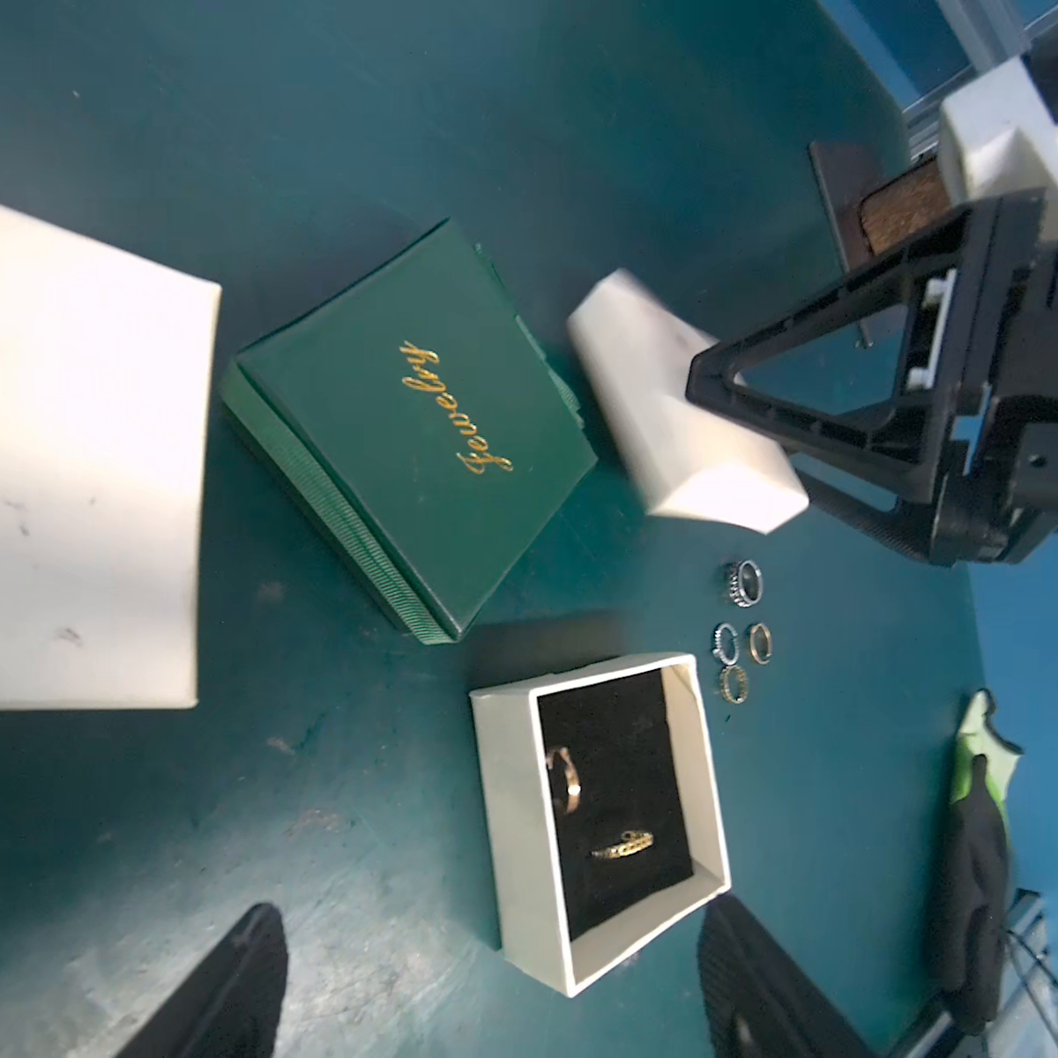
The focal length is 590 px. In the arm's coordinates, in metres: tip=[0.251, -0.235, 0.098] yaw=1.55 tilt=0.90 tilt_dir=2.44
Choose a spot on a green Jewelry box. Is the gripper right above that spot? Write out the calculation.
Green Jewelry box: pixel (402, 402)
Going straight down, the gripper lands at: (304, 806)
Gap right in the image ≈ 0.008 m
Gap up in the image ≈ 0.098 m
Image right, in the arm's axes = (cos(yaw), sin(yaw)) = (cos(1.55), sin(1.55)) = (0.021, 1.000)
Image up, in the arm's axes = (-sin(yaw), cos(yaw)) = (-1.000, 0.021)
Move = gap right × image right + gap up × image up = 0.008 × (0.021, 1.000) + 0.098 × (-1.000, 0.021) = (-0.098, 0.010) m
Target = tip + move = (0.251, -0.235) + (-0.098, 0.010) = (0.153, -0.225) m
Length of the move = √((-0.098)² + 0.010²) = 0.099 m
Lined up (within 0.02 m)? 0.099 ≥ 0.02, so no
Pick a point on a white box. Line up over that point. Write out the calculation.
White box: pixel (567, 964)
Going straight down, the gripper lands at: (304, 806)
Gap right in the image ≈ 0.067 m
Gap up in the image ≈ -0.044 m
Image right, in the arm's axes = (cos(yaw), sin(yaw)) = (cos(1.55), sin(1.55)) = (0.021, 1.000)
Image up, in the arm's axes = (-sin(yaw), cos(yaw)) = (-1.000, 0.021)
Move = gap right × image right + gap up × image up = 0.067 × (0.021, 1.000) + (-0.044) × (-1.000, 0.021) = (0.045, 0.066) m
Target = tip + move = (0.251, -0.235) + (0.045, 0.066) = (0.296, -0.169) m
Length of the move = √(0.045² + 0.066²) = 0.080 m
Already lined up (within 0.02 m)? 0.080 ≥ 0.02, so no
